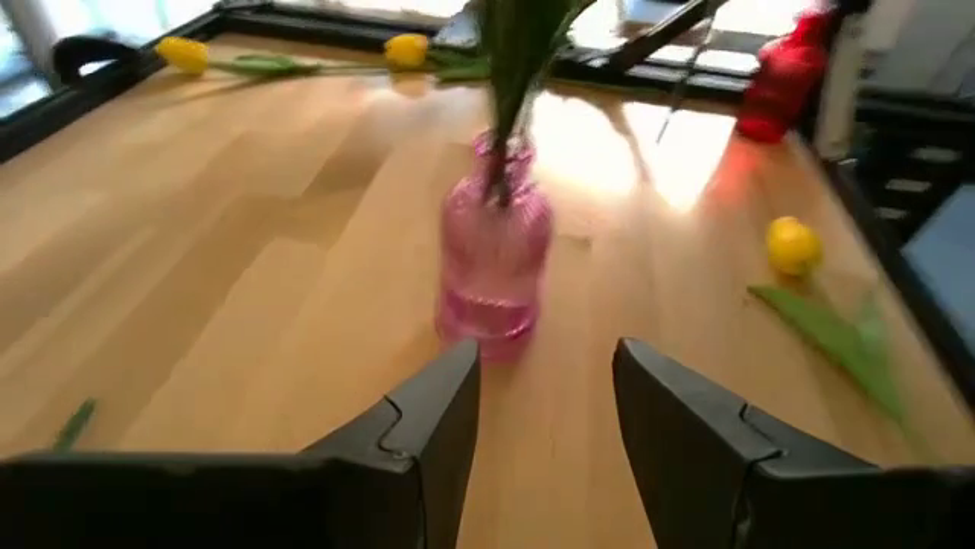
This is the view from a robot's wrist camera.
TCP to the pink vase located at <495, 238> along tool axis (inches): 6
